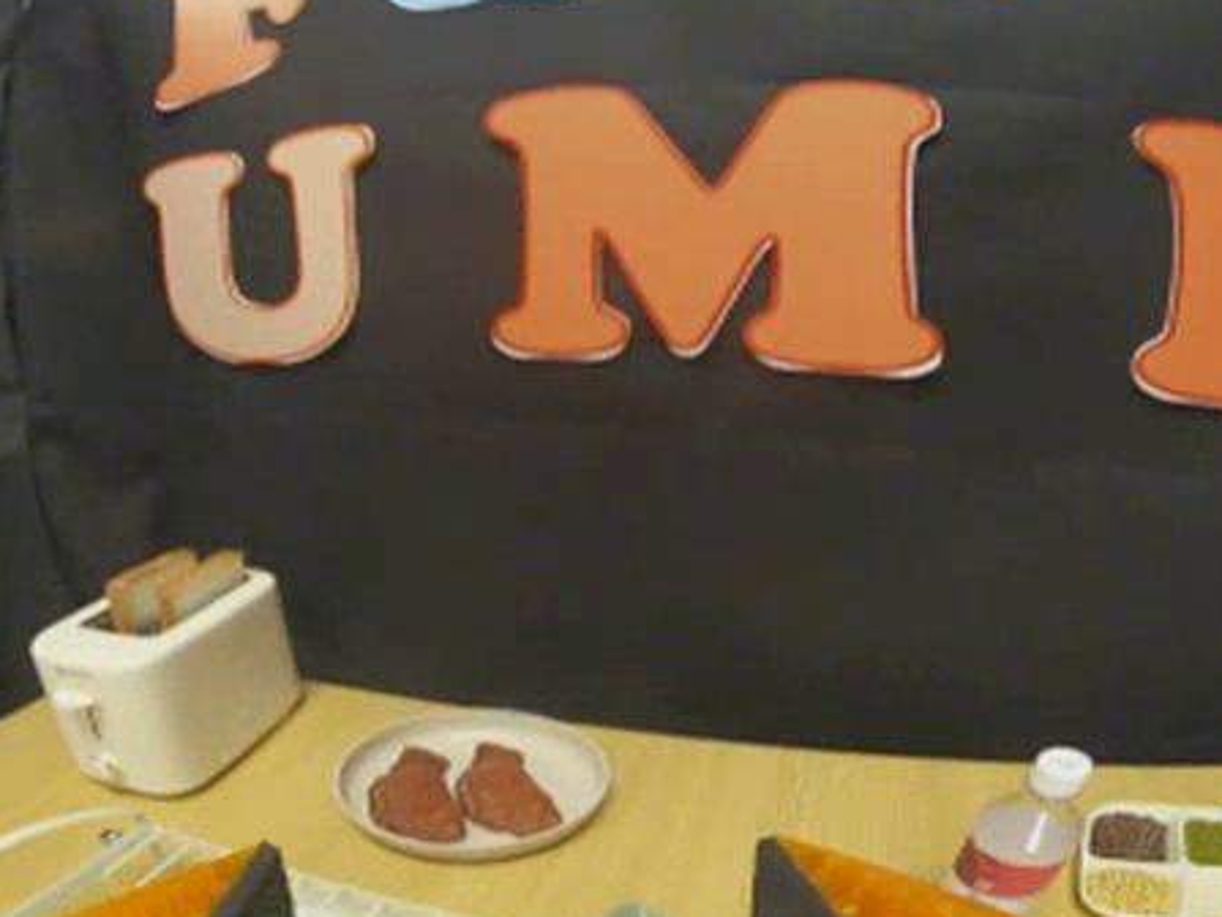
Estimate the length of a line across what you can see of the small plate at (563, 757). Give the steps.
Real size: about 19.9 cm
Opposite edges: (334, 786), (609, 786)
Size in pixels = 609 - 334 = 275 px
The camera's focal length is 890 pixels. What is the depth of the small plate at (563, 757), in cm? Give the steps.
Depth = focal length * real size / size in pixels = 890 * 19.9 / 275 = 64.4 cm
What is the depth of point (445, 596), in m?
0.763
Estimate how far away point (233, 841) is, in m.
0.574
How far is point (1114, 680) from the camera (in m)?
0.545
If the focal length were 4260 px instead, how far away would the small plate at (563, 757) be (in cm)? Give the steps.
Depth = focal length * real size / size in pixels = 4260 * 19.9 / 275 = 308.3 cm
